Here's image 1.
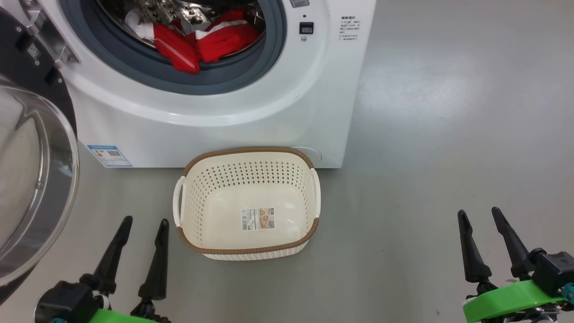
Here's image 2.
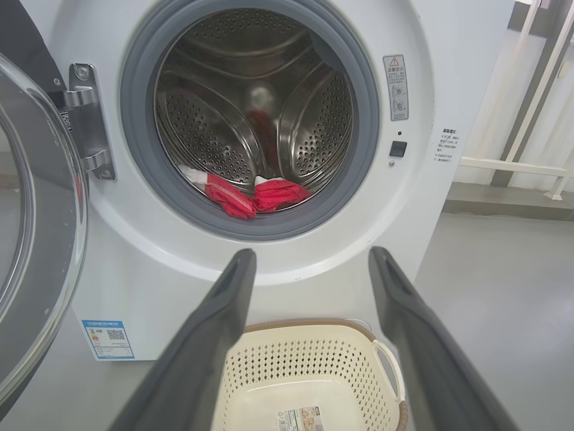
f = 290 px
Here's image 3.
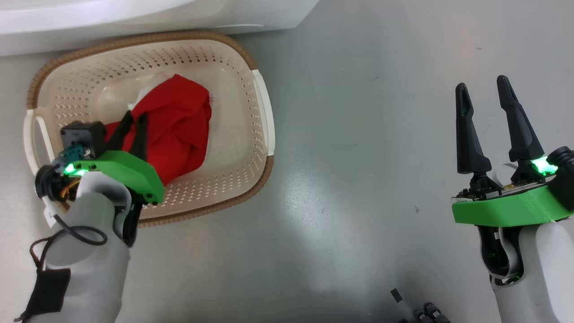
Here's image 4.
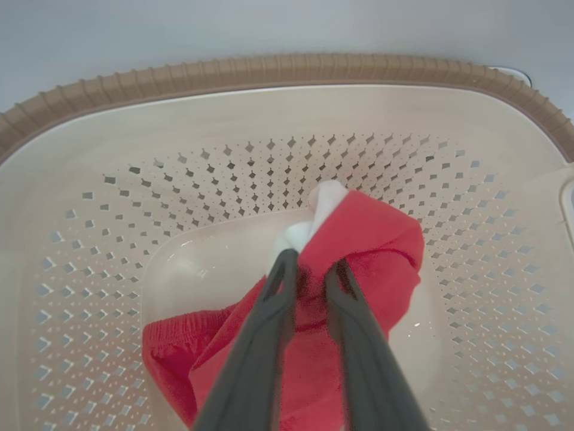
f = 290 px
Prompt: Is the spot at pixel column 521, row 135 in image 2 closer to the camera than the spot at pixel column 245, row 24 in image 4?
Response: nope

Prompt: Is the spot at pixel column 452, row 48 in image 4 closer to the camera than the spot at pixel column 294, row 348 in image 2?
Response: yep

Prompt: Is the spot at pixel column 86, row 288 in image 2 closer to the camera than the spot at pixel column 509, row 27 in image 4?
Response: nope

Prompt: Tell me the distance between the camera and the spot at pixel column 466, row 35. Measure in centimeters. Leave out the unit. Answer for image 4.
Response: 11.2

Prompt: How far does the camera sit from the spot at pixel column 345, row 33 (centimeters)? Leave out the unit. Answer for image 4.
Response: 10.9

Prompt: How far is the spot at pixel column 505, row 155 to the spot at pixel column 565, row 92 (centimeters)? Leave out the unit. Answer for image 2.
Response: 37.0

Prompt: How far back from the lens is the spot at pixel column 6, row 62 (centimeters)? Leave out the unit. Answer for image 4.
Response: 10.8

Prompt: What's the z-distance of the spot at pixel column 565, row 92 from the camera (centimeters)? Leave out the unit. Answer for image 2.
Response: 117.5

